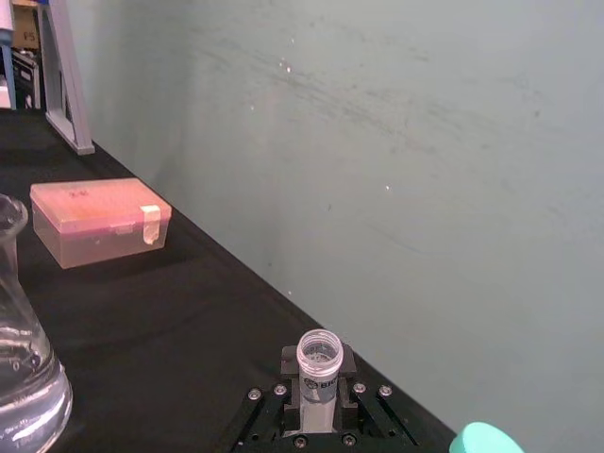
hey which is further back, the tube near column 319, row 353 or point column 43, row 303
point column 43, row 303
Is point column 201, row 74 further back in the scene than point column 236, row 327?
yes
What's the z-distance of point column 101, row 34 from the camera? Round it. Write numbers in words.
one hundred eighteen centimetres
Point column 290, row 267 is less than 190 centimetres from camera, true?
yes
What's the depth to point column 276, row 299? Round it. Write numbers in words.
forty-two centimetres
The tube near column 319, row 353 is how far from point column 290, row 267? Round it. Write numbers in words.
seventy-five centimetres
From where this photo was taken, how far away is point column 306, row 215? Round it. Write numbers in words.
eighty-four centimetres
